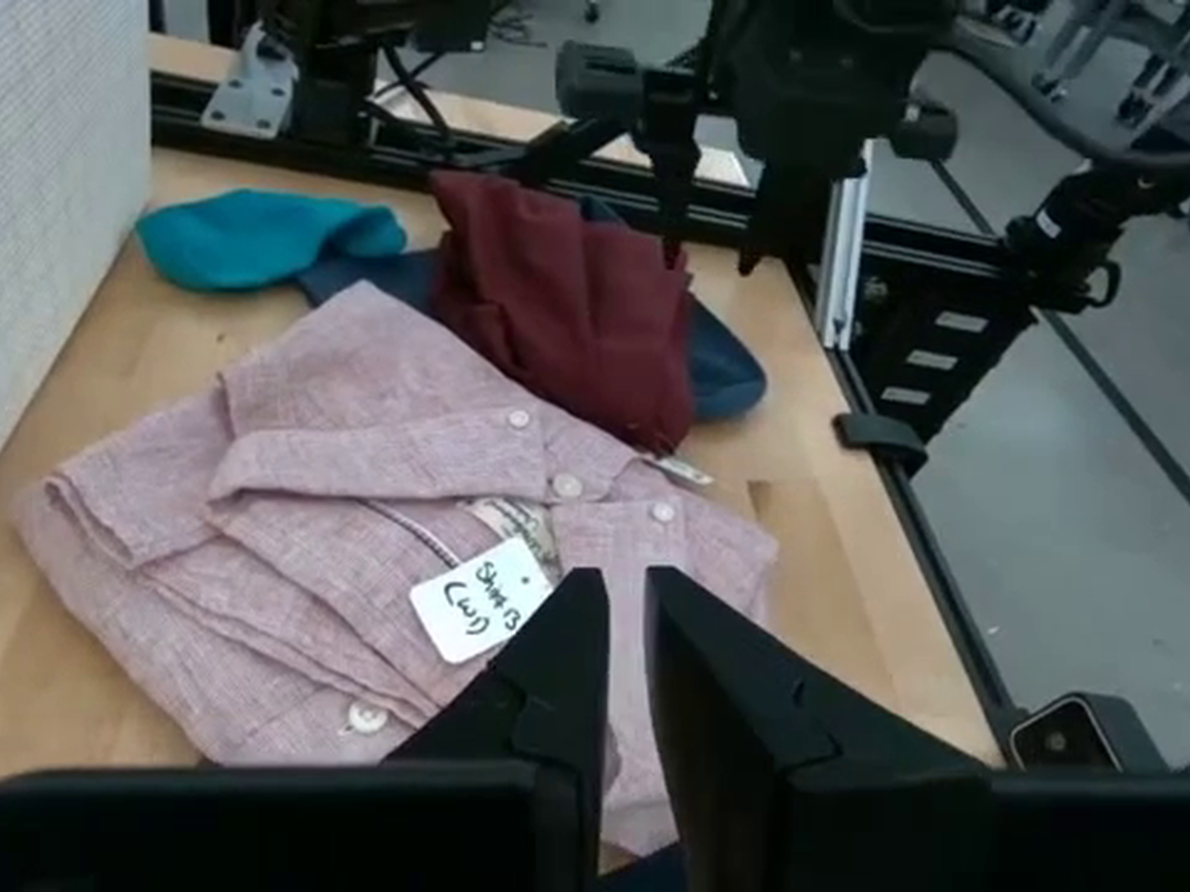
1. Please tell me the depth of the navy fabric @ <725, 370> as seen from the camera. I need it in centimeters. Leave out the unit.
49.4
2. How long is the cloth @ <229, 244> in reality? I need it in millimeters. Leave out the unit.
136
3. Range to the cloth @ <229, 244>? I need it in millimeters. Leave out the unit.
465
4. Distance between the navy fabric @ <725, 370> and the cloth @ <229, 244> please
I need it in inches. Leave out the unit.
12.0
